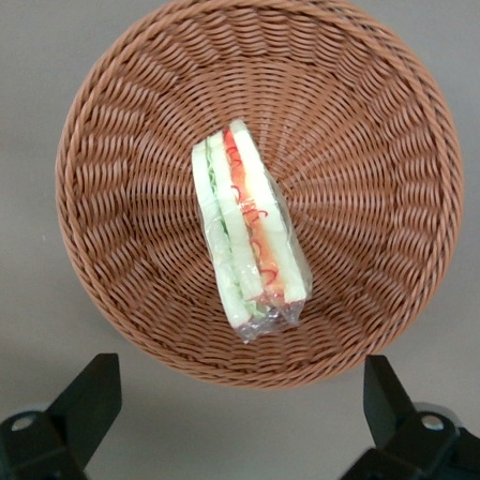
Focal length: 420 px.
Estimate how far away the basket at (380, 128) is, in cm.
29.8
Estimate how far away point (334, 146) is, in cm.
32.7
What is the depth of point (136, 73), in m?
0.294
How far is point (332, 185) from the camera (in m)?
0.333
